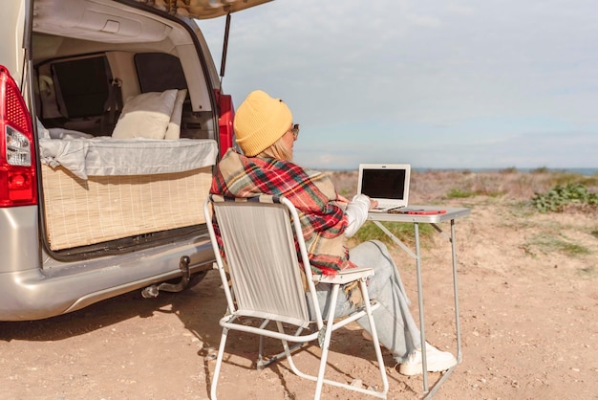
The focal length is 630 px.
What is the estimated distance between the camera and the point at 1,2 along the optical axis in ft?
9.37

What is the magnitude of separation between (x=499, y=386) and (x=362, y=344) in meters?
0.84

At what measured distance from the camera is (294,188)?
2.53m

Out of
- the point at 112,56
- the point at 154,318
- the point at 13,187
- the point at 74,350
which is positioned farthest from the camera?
the point at 112,56

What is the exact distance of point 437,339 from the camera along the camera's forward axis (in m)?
3.78

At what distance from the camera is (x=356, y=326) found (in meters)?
3.97

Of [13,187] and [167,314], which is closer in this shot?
[13,187]

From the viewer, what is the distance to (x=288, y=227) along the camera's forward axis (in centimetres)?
248

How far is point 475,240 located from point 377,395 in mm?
3935

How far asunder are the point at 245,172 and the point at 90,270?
3.50 feet

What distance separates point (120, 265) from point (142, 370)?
55 cm

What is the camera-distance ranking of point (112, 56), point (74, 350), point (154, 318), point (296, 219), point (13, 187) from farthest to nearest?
point (112, 56)
point (154, 318)
point (74, 350)
point (13, 187)
point (296, 219)

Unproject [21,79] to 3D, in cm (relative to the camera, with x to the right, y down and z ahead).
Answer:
(-128, -55, 292)

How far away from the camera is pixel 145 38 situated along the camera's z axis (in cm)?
413

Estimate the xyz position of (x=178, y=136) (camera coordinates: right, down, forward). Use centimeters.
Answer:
(-84, -44, 439)

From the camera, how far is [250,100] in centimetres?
268

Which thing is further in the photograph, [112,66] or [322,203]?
[112,66]

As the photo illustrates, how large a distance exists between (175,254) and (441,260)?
3058 mm

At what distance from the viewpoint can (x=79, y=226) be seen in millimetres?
3271

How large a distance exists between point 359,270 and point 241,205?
569 mm

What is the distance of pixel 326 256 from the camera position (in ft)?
8.54

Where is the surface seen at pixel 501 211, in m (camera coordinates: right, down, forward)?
(2.59, 0.14, 8.07)
